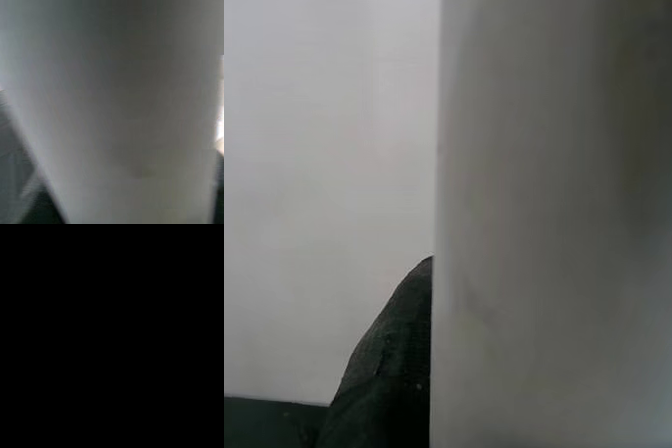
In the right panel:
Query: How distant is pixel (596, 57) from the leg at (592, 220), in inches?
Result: 0.9
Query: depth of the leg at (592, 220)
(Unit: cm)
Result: 5.6
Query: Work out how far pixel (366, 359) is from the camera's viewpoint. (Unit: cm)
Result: 6.6
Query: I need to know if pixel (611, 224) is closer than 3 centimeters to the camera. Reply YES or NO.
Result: NO.
